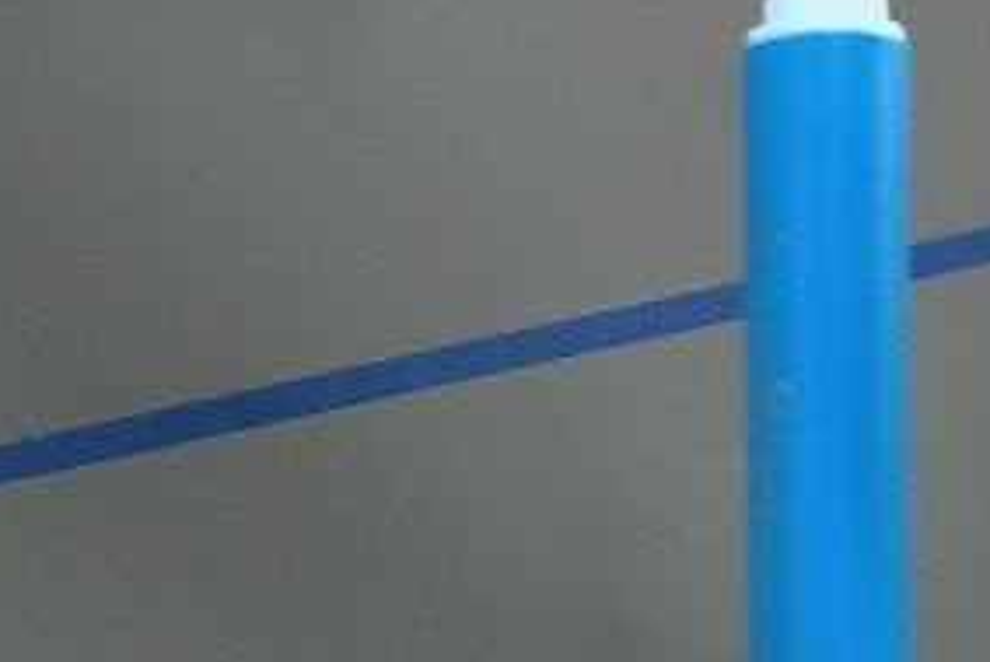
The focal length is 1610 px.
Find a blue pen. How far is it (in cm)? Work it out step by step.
Position in the image: (827, 54)
Endpoints: (749, 559), (906, 558)
Size in the image = √((906 - 749)² + (559 - 558)²) = 157 px
Real size ≈ 1.4 cm
Depth = focal length · real size / size in the image = 1610 · 1.4 / 157 = 14.4 cm
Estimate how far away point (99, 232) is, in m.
0.398
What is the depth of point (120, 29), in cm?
39.3
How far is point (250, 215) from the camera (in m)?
0.403
